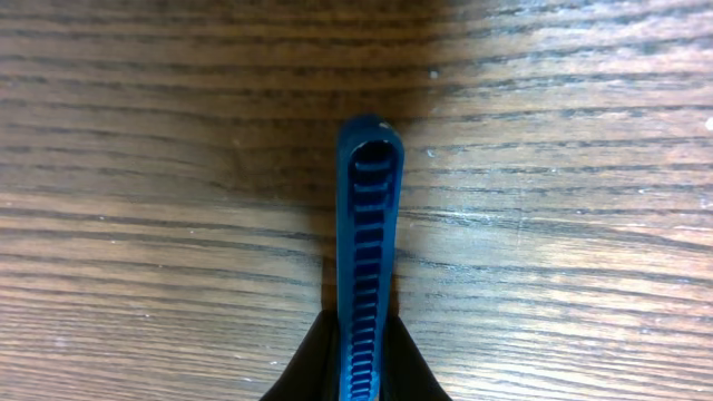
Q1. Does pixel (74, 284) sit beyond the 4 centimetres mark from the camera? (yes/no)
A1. yes

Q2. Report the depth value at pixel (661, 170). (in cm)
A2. approx. 6.6 centimetres

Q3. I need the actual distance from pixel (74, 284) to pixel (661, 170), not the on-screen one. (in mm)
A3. approx. 141 millimetres

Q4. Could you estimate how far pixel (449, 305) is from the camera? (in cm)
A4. approx. 9.0 centimetres

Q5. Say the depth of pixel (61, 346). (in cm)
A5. approx. 11.8 centimetres

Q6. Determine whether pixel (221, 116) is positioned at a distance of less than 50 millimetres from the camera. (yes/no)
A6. no

